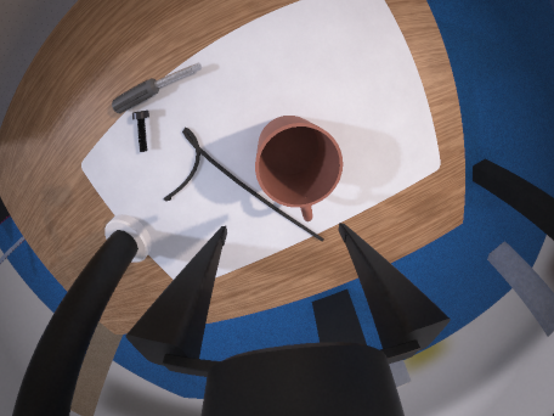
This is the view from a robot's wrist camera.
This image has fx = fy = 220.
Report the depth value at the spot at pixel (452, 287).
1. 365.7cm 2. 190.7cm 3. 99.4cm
2
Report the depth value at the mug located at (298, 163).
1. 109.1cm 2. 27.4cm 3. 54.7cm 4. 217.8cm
2
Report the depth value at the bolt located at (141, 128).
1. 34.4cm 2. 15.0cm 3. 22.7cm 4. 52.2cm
3
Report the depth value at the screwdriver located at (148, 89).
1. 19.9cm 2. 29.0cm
1
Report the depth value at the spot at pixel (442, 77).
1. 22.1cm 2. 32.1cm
1
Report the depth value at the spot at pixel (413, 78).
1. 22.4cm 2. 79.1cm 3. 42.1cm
1
